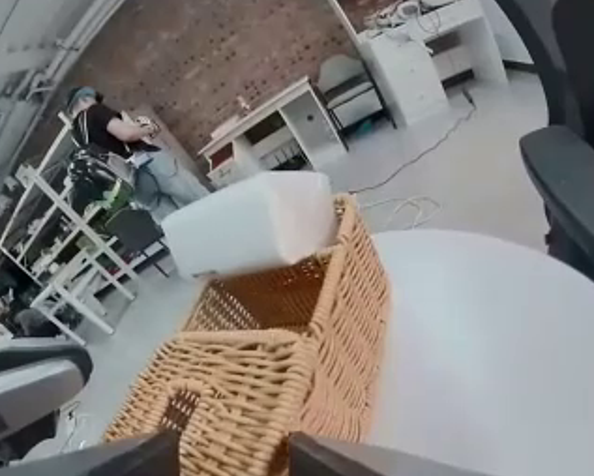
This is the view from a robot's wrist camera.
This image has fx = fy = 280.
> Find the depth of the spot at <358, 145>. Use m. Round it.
about 2.74 meters
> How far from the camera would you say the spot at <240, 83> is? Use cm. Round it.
about 287 centimeters
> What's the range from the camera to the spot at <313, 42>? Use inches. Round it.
about 105 inches
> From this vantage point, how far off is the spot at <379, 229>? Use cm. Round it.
about 153 centimeters
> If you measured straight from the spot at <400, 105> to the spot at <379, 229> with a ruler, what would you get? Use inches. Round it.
about 57 inches
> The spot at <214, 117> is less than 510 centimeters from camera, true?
yes
